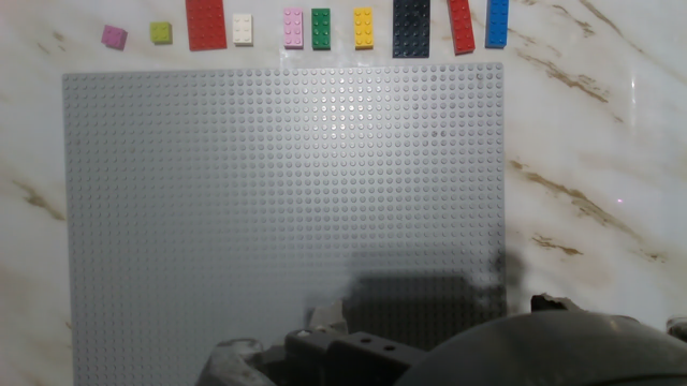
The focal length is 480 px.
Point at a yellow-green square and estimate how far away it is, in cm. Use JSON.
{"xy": [161, 28], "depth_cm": 41.5}
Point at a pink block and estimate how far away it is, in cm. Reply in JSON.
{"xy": [292, 41], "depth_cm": 41.5}
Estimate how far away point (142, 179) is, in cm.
42.2
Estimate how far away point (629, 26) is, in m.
0.420
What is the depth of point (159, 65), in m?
0.422
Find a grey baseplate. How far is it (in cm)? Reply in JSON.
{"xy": [282, 191], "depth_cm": 42.3}
